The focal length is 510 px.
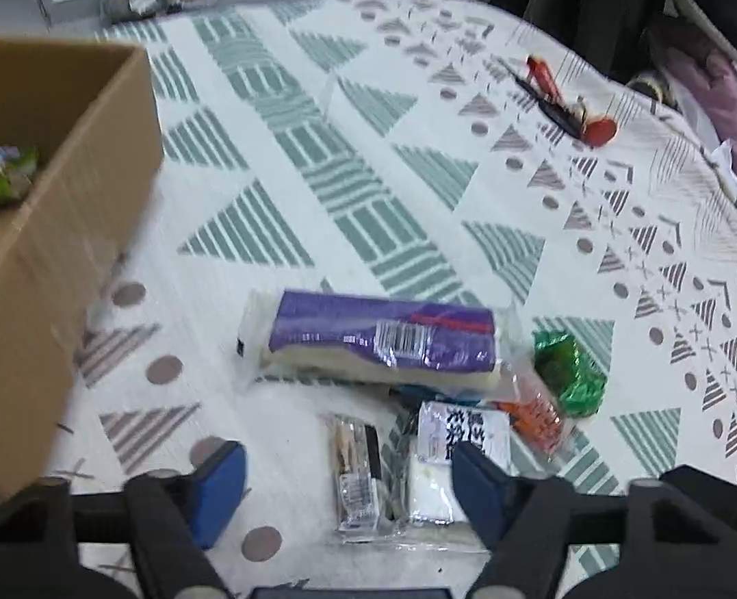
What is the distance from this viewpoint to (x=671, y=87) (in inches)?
25.41

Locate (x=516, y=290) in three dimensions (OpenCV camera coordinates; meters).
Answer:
(0.100, -0.007, 0.335)

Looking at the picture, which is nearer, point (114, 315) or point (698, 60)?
point (114, 315)

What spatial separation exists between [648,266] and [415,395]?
304mm

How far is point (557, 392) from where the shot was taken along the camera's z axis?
0.889ft

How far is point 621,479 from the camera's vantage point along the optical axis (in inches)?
10.68

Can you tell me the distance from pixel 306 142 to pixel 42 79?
0.619 ft

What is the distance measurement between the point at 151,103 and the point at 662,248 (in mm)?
448

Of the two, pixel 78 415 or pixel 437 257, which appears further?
pixel 437 257

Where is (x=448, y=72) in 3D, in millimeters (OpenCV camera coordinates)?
(80, -226, 468)

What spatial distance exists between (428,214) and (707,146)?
1.841 feet

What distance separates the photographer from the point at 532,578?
6.3 cm

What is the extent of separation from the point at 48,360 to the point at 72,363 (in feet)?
0.091

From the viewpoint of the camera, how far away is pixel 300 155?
34.1cm

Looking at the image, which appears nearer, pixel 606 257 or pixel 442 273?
pixel 442 273

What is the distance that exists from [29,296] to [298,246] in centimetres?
17.1

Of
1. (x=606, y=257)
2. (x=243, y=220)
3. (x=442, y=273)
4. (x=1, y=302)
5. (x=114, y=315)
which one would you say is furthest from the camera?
(x=606, y=257)

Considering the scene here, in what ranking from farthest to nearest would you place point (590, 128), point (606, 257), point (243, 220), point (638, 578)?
point (590, 128) > point (606, 257) > point (243, 220) > point (638, 578)

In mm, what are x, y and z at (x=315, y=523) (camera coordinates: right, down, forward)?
(-23, 98, 208)

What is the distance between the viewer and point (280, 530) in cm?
20.1

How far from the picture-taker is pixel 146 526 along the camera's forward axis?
0.073 metres

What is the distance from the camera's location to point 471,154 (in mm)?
404

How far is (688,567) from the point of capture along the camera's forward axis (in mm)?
57
